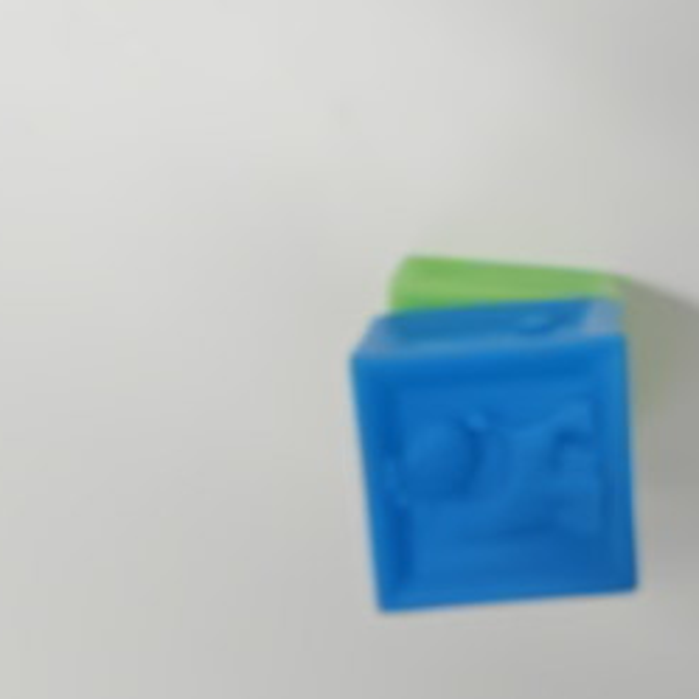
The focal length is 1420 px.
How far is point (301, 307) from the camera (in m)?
0.377
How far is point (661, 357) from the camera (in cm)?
38.0
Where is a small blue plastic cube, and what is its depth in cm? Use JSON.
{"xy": [492, 405], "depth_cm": 28.0}
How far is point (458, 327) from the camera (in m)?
0.297
